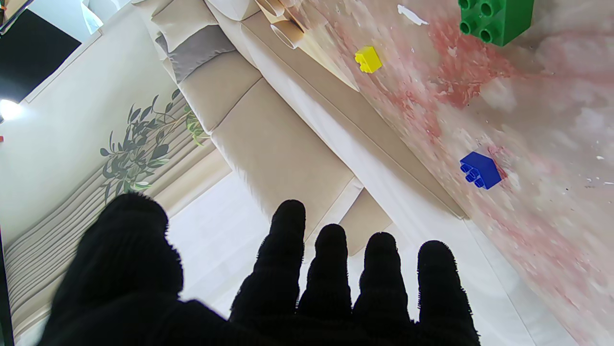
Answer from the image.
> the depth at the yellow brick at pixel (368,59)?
36.5 centimeters.
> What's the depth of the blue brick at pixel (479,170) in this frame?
28.1 centimeters.
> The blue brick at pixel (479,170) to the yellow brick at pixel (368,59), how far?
20.5 centimeters.
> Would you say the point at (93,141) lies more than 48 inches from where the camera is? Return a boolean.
False
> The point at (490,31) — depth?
14.2 centimeters.
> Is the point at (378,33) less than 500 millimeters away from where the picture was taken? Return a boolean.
True
